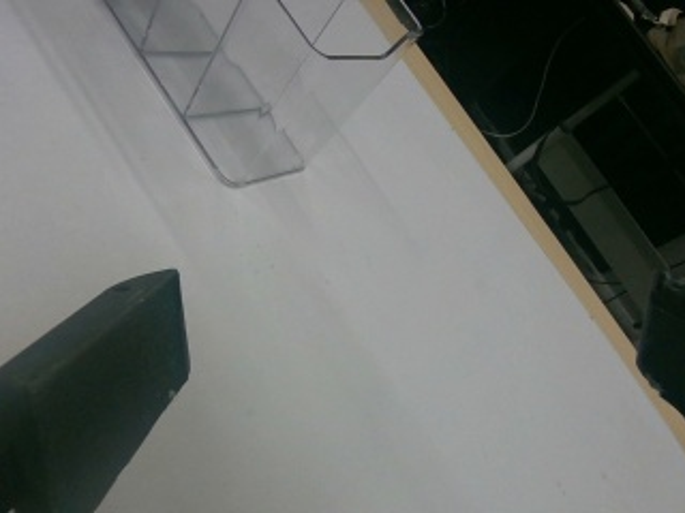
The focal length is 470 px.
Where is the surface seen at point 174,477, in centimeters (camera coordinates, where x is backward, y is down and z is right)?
(-15.4, 7.3, -5.5)

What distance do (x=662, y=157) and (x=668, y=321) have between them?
1887 millimetres

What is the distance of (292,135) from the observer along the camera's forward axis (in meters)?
0.22

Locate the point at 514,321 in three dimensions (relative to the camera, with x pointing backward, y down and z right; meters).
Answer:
(-0.311, 0.045, 0.118)

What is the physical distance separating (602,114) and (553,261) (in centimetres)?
147.6

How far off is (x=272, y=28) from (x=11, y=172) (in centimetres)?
10.9

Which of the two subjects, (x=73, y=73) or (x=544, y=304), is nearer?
(x=73, y=73)

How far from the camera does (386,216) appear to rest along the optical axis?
0.939 feet

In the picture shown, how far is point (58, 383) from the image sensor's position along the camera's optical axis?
0.190ft

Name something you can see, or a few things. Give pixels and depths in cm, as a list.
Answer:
- organizer (245, 97): 19.6 cm

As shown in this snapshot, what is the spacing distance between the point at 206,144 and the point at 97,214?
0.209 feet

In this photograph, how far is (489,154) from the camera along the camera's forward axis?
47.1 centimetres

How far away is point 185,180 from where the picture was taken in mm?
215

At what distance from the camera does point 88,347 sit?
0.209 ft

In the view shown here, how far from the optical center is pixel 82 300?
165 millimetres

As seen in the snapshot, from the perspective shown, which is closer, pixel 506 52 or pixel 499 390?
pixel 499 390

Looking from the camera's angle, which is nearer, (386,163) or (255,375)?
(255,375)

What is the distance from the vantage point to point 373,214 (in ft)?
0.92
